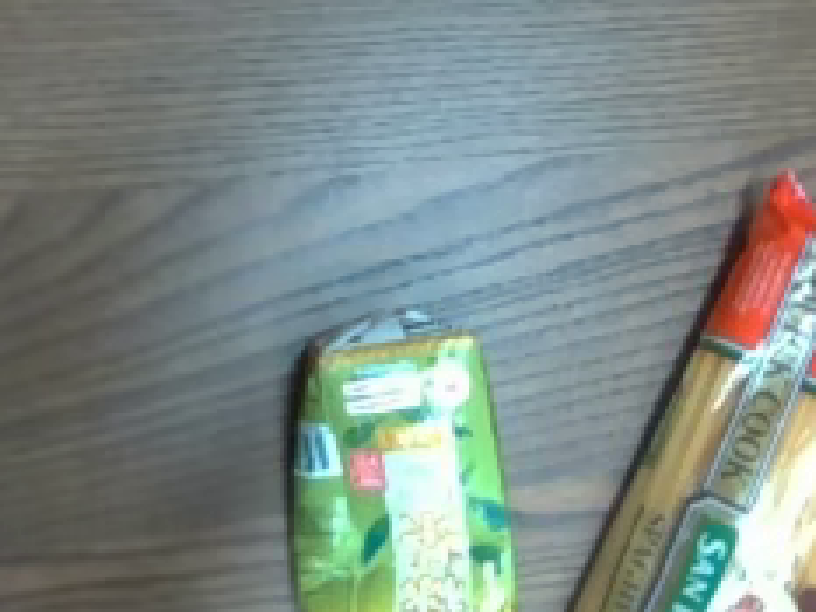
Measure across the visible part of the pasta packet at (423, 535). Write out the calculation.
True span ≈ 7.2 cm
Opposite edges: (295, 535), (509, 535)
Apparent span = 509 − 295 = 214 px
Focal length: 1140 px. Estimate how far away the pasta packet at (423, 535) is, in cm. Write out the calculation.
Depth = focal length × true span ÷ apparent span = 1140 × 7.2 ÷ 214 = 38.4 cm
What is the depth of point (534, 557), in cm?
41.5
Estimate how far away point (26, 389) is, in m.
0.39
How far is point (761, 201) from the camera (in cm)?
44.7
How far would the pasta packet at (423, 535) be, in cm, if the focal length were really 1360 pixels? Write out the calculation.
Depth = focal length × true span ÷ apparent span = 1360 × 7.2 ÷ 214 = 45.8 cm
